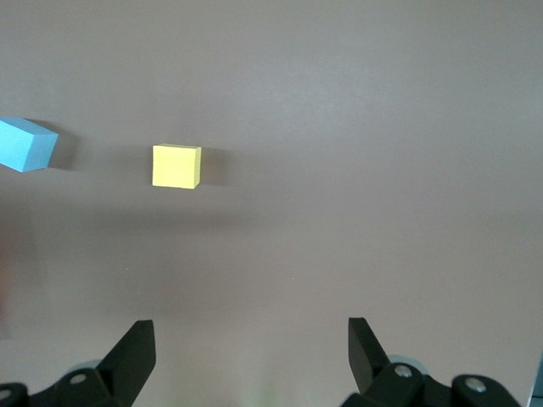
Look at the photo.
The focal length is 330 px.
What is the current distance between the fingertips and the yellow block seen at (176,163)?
roughly 369 mm
